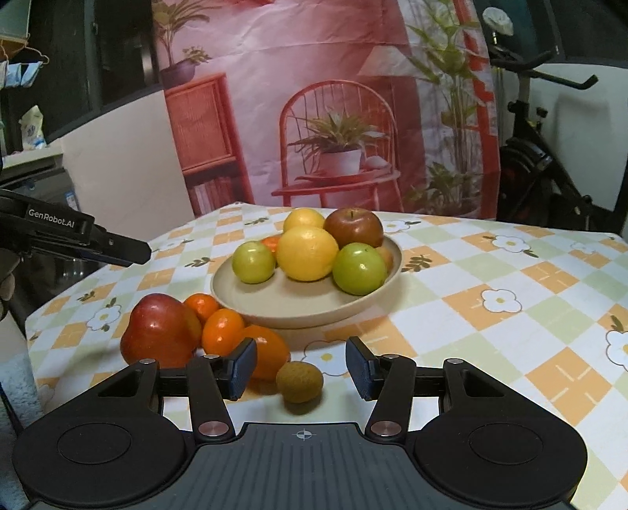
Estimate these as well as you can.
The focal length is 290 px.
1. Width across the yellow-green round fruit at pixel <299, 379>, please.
Looks like 1.1 in.
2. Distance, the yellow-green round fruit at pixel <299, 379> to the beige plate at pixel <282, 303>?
It comes to 4.6 in.
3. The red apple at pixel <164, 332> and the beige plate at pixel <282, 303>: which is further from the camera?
The beige plate sits farther back.
